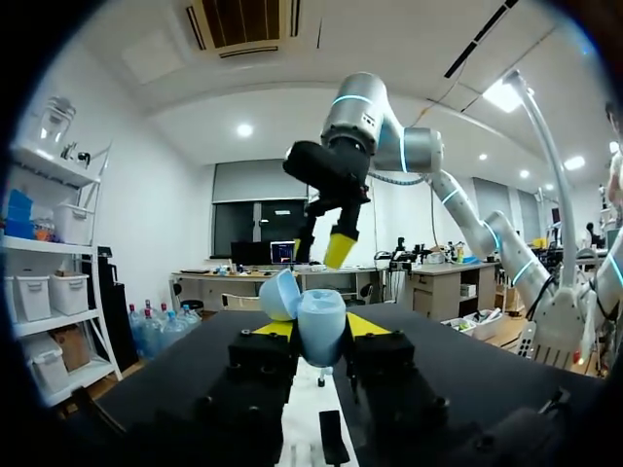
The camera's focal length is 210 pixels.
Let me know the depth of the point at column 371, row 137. ~0.28 m
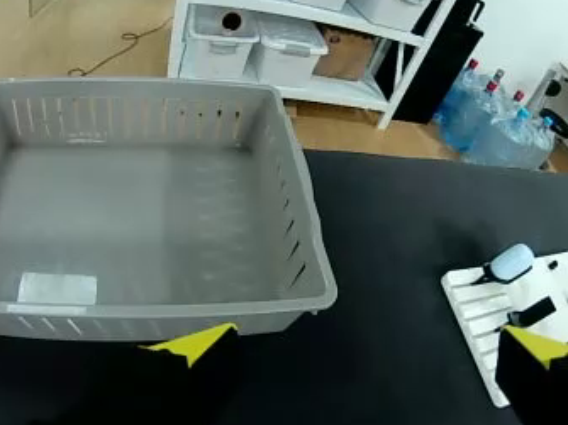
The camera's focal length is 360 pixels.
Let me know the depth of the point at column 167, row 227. ~0.32 m
